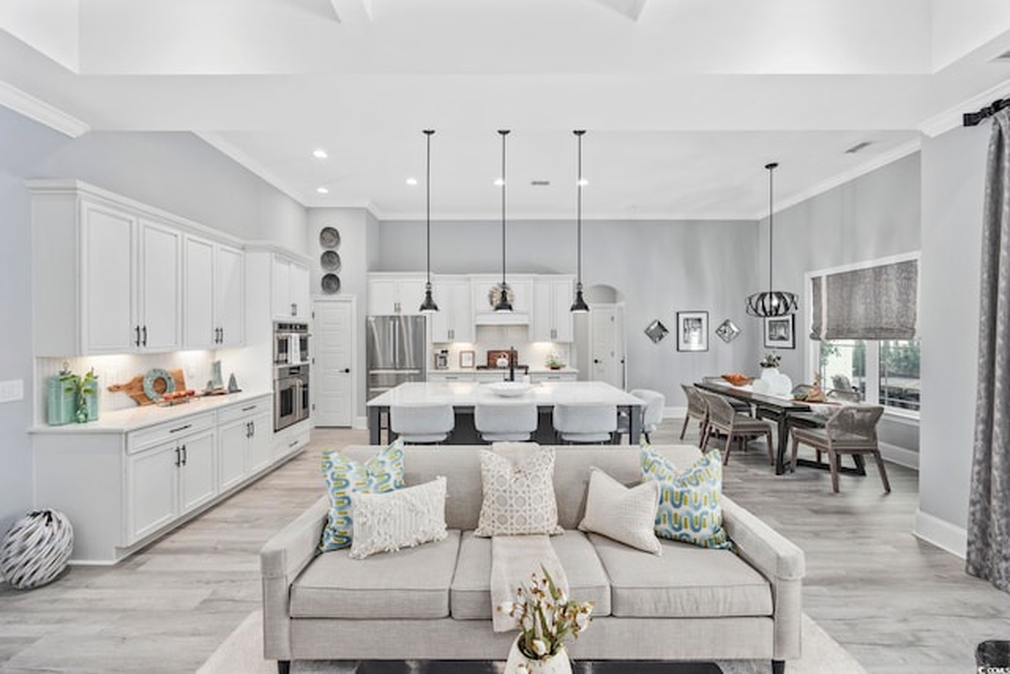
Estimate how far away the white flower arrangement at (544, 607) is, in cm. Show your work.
Endpoints: (564, 592), (519, 650)
Real span: about 19.6 cm
Span in the image = sqrt((564 - 519)^2 + (650 - 592)^2) = 73 px
Focal length: about 510 px
Depth = focal length * real span / span in the image = 510 * 19.6 / 73 = 136.9 cm
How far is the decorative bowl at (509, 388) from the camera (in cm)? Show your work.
Endpoints: (489, 389), (530, 389)
Real span: about 36.9 cm
Span in the image = 530 - 489 = 41 px
Depth = focal length * real span / span in the image = 510 * 36.9 / 41 = 459.0 cm
